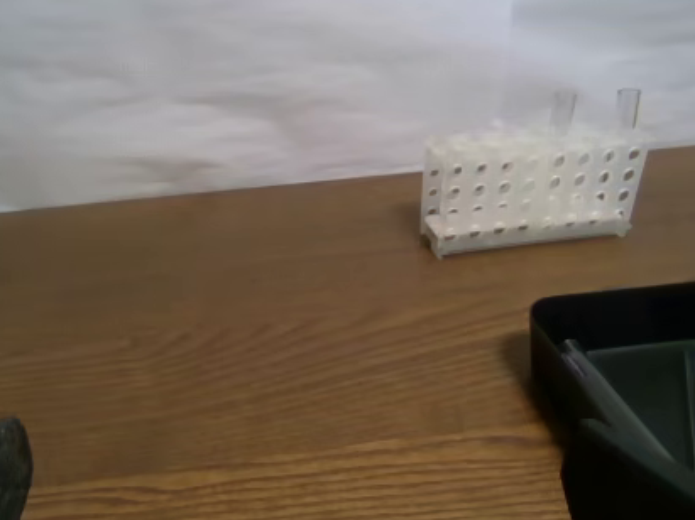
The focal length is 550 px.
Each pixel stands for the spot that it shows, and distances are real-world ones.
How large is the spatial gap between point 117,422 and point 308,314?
15.6 cm

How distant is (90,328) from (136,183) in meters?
0.24

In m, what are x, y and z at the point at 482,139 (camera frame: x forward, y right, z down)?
(0.474, 0.113, -0.103)

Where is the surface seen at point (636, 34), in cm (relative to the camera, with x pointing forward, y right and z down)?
(62.4, 31.5, -24.7)

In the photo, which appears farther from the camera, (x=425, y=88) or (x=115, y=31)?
(x=425, y=88)

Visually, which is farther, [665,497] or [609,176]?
[609,176]

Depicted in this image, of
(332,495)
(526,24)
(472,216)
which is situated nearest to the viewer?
(332,495)

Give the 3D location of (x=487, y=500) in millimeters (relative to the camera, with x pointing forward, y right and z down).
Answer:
(284, 70, 121)

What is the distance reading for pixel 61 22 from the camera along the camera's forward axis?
49.7cm

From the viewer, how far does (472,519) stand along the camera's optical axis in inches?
10.82

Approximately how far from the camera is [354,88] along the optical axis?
59.2 cm

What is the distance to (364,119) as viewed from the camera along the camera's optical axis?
612 mm

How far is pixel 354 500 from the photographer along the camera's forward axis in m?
0.28

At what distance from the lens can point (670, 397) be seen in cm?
34.4

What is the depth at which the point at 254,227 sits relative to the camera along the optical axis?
0.54 meters

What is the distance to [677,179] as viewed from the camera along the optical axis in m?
0.62

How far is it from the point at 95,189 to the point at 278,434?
1.328 ft

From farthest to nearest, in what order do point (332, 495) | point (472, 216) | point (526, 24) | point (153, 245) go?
point (526, 24) → point (153, 245) → point (472, 216) → point (332, 495)

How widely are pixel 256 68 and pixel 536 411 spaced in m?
0.42

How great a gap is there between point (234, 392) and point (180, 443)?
0.05m

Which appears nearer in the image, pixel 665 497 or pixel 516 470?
pixel 665 497

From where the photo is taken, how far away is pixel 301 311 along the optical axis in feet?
1.38

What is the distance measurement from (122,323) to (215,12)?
317 millimetres
